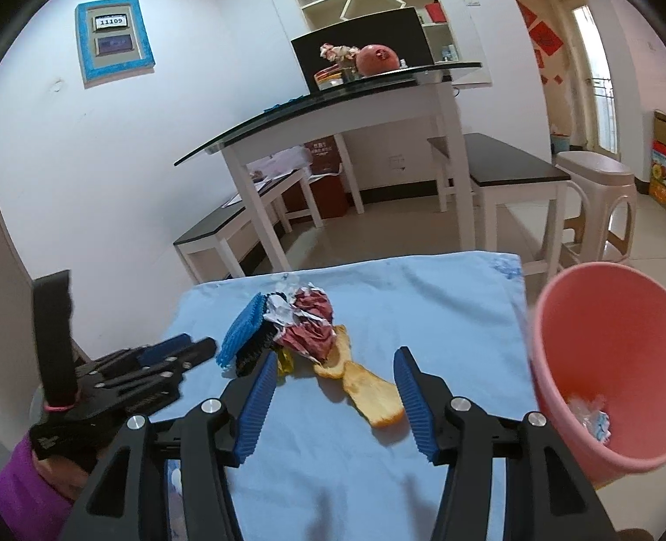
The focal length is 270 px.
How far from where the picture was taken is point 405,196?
5.916 ft

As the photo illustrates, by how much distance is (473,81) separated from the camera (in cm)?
118.9

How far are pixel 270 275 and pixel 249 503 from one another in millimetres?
312

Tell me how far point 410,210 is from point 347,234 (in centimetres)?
43.6

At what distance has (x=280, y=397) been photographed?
0.788 ft

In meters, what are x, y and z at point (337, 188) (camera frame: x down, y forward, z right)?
(-0.558, 1.781, 0.030)

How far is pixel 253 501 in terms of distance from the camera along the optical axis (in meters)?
0.150

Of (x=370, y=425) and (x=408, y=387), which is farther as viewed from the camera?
(x=370, y=425)

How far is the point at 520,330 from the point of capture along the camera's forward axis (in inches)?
7.66

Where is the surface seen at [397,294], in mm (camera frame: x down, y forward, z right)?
(27, 304, 74)

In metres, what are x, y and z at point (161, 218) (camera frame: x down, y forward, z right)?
(-0.247, 1.044, -0.783)

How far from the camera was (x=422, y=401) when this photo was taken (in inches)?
3.14

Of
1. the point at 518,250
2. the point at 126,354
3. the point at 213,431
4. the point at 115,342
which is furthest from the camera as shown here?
the point at 518,250

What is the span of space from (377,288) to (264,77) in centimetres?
191.0

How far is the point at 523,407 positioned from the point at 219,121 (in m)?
1.786

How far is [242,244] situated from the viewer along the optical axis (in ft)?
5.198

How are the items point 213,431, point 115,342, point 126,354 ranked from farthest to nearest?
point 115,342 → point 126,354 → point 213,431

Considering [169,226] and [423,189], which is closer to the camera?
[169,226]

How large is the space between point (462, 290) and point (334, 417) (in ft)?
0.597

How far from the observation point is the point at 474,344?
21.4 cm

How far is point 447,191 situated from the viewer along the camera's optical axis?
145.7 centimetres

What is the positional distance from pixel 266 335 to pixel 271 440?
105 millimetres

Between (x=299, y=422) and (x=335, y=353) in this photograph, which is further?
(x=335, y=353)
